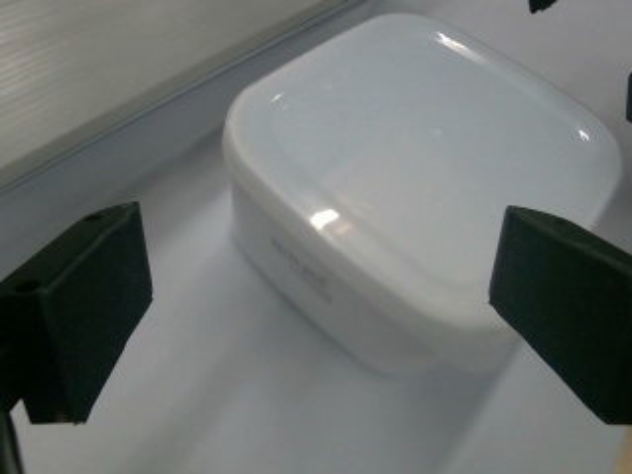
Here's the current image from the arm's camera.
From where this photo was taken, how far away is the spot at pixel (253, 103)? 14.1 centimeters
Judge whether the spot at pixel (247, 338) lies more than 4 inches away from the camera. yes
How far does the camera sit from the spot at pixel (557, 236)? 8.2 centimeters
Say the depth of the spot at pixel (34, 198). 17.9 centimeters
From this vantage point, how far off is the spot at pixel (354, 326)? 15.0 centimeters
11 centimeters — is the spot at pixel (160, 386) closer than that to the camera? no
